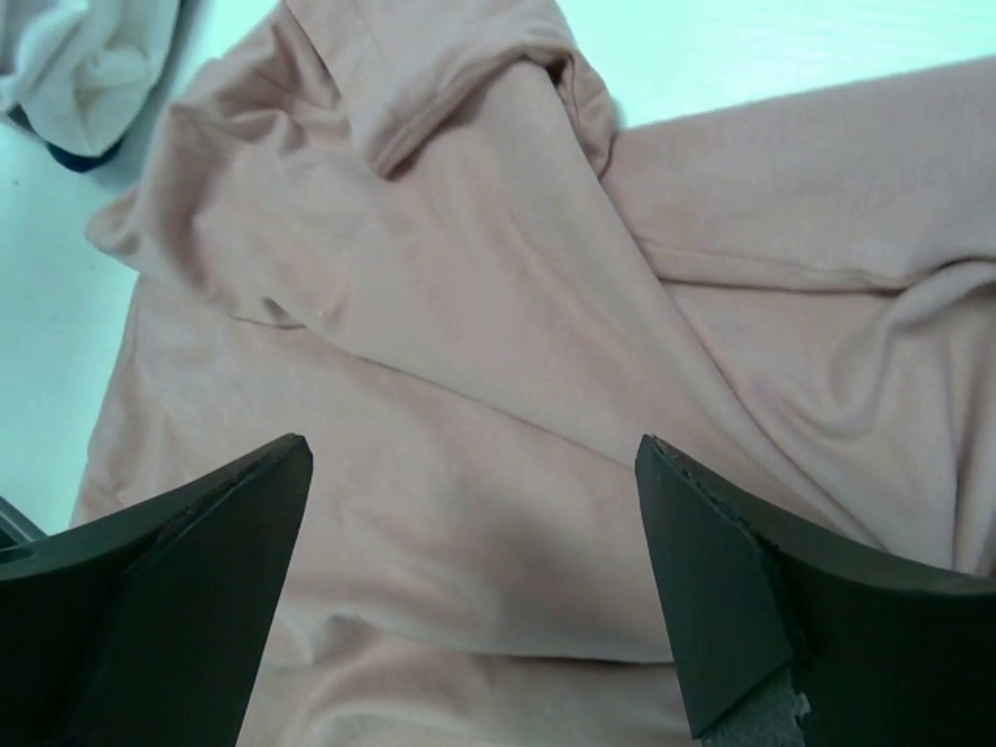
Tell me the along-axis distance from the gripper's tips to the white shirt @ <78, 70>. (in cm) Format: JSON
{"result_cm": 21.9}
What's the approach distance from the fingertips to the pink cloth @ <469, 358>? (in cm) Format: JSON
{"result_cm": 7.3}
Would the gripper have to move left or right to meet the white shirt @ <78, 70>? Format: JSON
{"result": "left"}
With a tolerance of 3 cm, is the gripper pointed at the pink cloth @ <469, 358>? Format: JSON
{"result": false}
